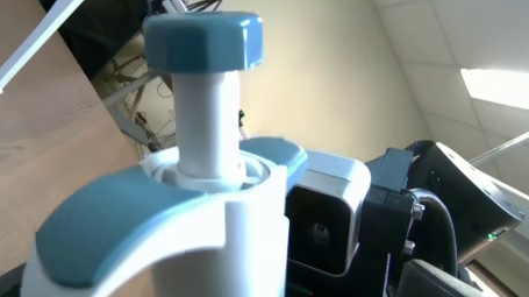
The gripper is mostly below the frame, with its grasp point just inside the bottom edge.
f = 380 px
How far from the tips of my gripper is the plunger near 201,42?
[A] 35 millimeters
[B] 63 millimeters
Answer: [B] 63 millimeters
